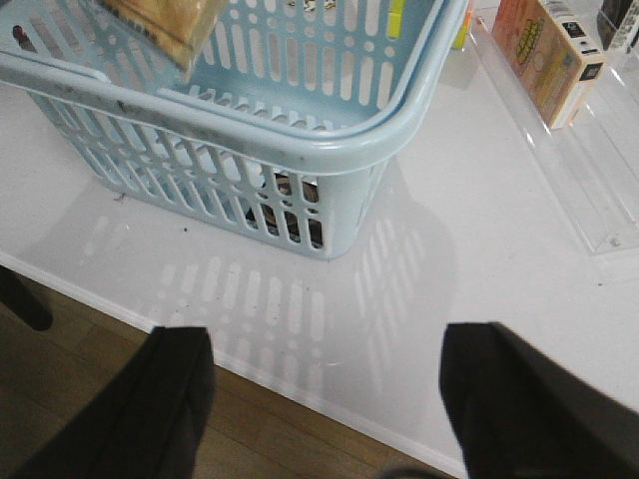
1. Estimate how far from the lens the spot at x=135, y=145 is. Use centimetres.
In this image, the depth of the spot at x=135, y=145 is roughly 36.5 cm.
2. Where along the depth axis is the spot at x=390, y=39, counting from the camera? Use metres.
The spot at x=390, y=39 appears at a camera distance of 0.423 m.
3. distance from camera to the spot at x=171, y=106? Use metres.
Relative to the camera, the spot at x=171, y=106 sits at a depth of 0.269 m.
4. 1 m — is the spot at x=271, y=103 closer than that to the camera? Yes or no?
Yes.
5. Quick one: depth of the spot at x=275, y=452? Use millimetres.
The spot at x=275, y=452 lies at roughly 1041 mm from the camera.
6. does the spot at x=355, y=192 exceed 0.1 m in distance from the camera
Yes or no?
Yes.
